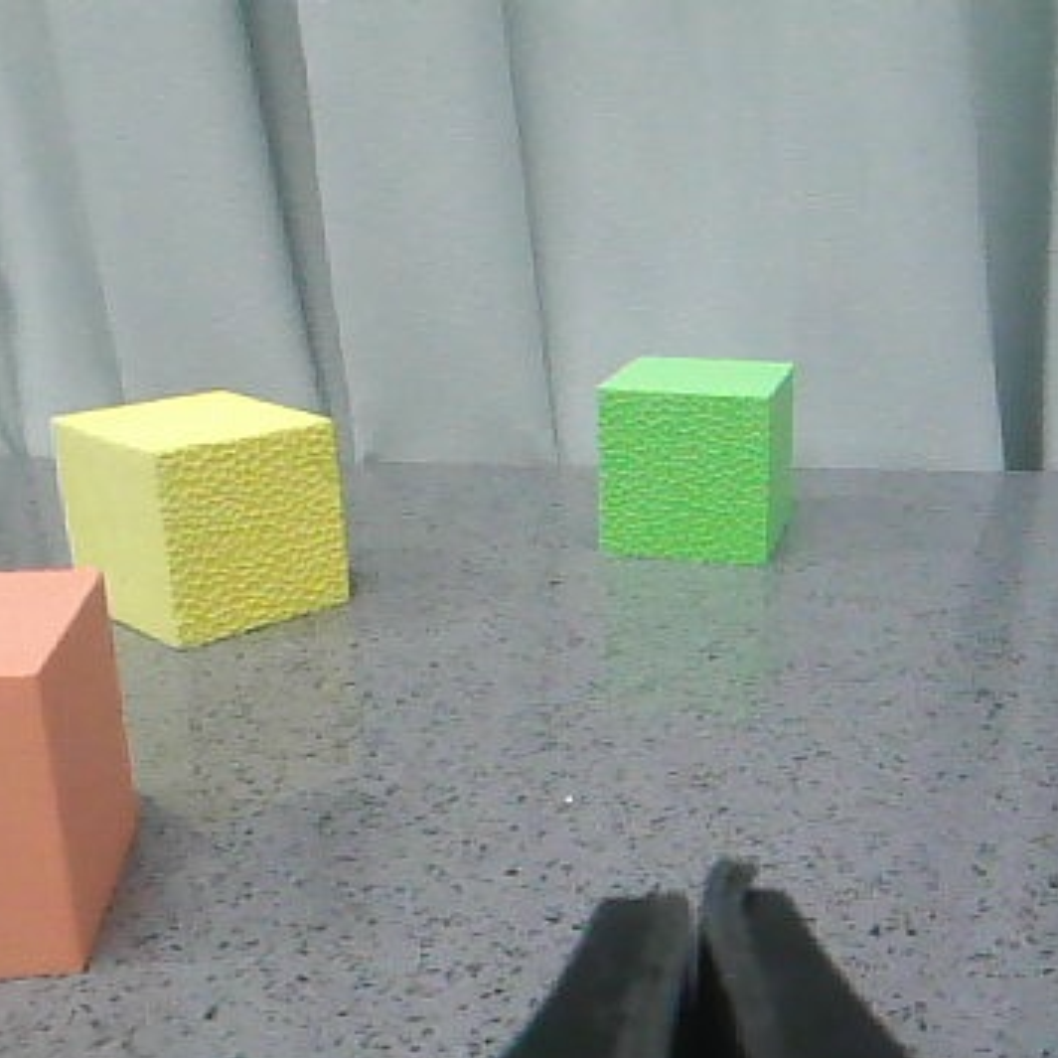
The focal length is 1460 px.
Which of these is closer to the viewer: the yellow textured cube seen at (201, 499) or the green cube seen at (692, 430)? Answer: I'd say the yellow textured cube.
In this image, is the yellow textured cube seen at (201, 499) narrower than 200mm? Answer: Yes.
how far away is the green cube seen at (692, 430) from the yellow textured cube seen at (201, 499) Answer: I get 6.4in.
